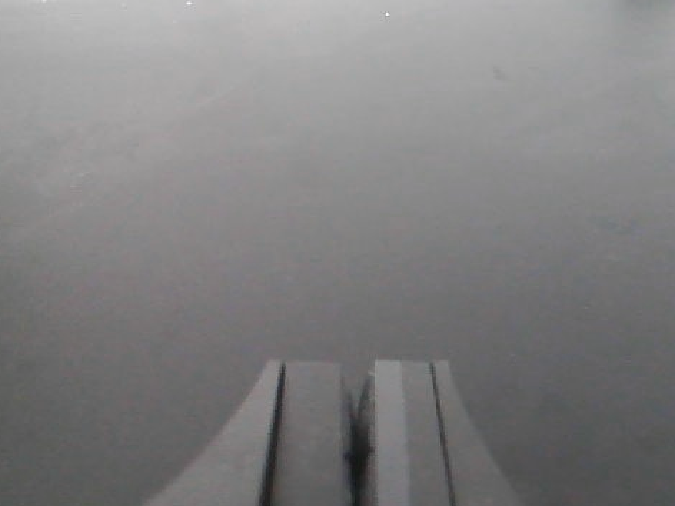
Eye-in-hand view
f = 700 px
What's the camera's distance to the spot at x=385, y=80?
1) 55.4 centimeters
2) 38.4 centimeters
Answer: 1) 55.4 centimeters
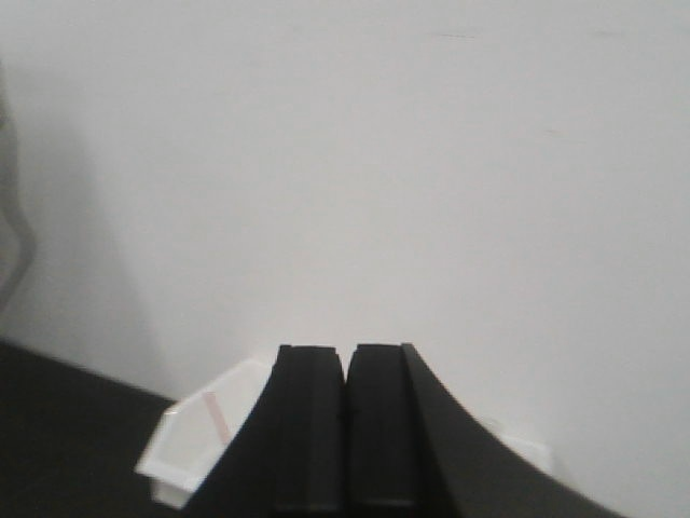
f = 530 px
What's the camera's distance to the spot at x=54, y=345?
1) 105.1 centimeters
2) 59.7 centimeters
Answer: 1) 105.1 centimeters
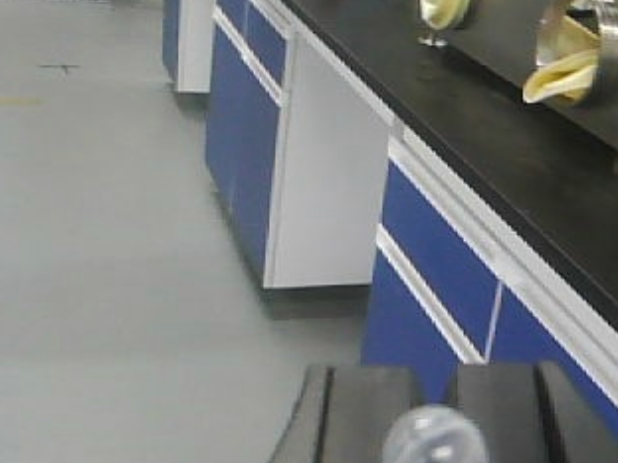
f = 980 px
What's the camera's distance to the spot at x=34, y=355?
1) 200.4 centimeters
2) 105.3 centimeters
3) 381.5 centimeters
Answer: 1) 200.4 centimeters
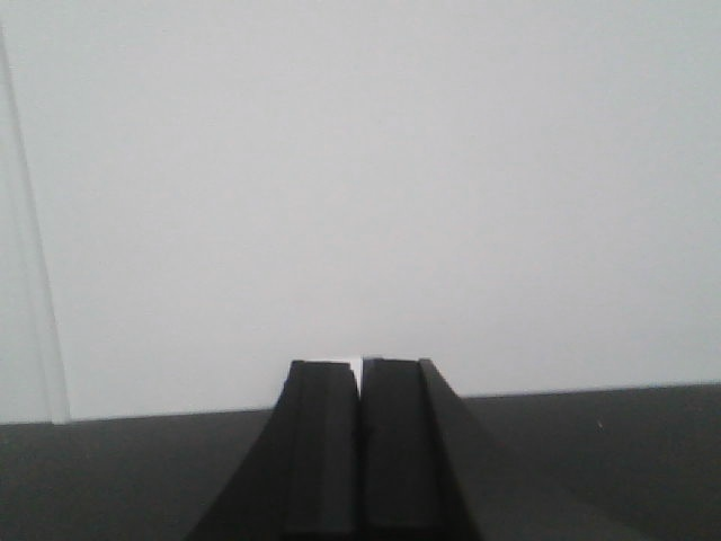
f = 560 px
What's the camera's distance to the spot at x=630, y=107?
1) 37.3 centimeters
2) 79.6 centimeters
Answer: 2) 79.6 centimeters
